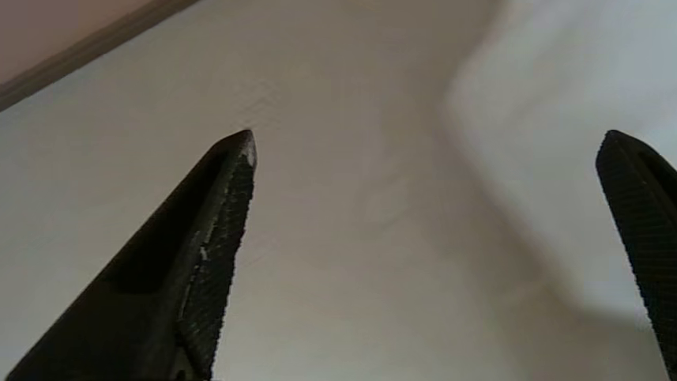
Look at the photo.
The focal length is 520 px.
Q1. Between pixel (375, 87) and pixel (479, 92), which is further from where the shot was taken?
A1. pixel (375, 87)

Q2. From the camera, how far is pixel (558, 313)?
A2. 0.725 m

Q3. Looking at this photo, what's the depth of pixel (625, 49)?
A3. 0.376 m

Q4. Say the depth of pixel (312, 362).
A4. 0.782 m

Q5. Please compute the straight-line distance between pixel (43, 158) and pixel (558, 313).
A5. 0.909 m

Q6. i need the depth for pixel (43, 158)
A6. 0.961 m

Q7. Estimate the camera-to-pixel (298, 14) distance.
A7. 0.971 m

